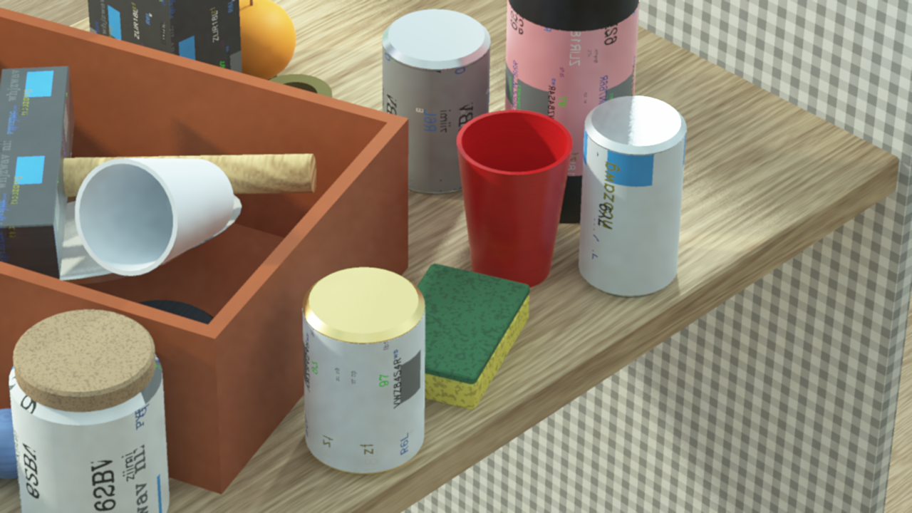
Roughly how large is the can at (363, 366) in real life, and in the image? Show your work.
Real size ≈ 12.7 cm
Edges: (363, 268), (363, 474)
Size in pixels = 474 − 268 = 206 px
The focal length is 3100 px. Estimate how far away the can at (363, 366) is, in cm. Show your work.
Distance = focal length × real size / size in pixels = 3100 × 12.7 / 206 = 191.1 cm
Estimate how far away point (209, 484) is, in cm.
189.0
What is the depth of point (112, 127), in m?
2.116
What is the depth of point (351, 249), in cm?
197.9
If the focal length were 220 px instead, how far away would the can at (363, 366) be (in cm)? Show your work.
Distance = focal length × real size / size in pixels = 220 × 12.7 / 206 = 13.6 cm
